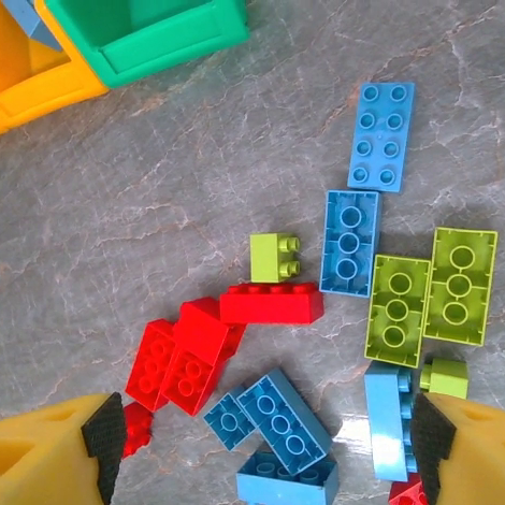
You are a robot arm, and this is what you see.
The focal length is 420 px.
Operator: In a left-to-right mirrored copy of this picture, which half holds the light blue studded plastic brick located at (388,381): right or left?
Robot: left
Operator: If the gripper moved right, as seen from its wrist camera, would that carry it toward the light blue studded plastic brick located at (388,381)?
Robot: yes
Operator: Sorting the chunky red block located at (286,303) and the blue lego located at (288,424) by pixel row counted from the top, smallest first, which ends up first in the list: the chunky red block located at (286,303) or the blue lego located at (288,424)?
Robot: the chunky red block
